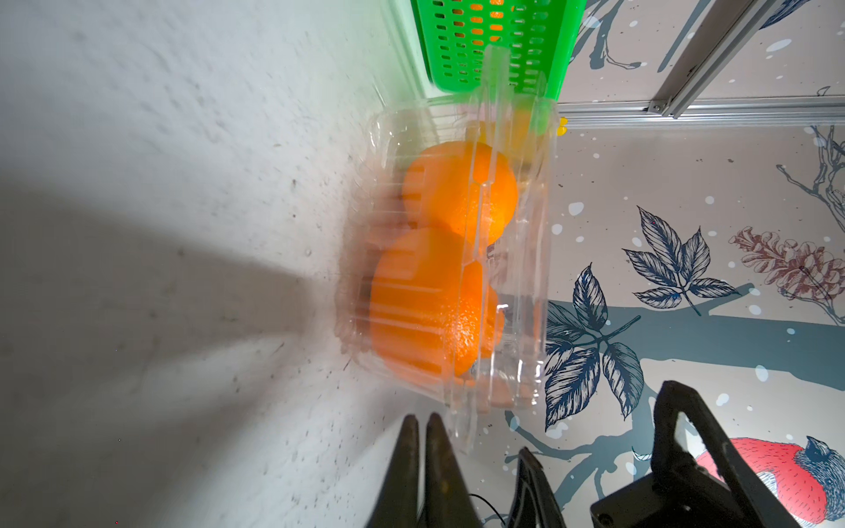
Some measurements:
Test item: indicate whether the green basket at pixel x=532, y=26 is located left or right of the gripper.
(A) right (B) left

(A)

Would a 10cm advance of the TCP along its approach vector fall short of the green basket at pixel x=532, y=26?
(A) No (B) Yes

(B)

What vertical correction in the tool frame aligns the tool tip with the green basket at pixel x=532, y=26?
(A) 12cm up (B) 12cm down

(A)

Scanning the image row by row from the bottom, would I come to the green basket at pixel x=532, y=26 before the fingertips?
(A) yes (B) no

(B)

